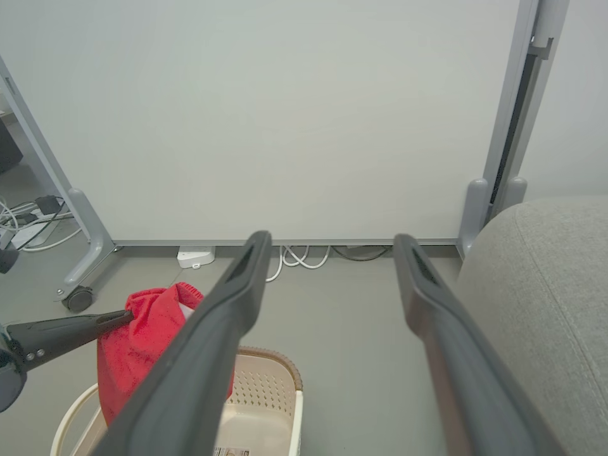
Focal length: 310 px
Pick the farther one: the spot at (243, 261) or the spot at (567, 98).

spot at (567, 98)

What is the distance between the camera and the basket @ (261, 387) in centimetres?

50.1

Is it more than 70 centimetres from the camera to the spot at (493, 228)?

No

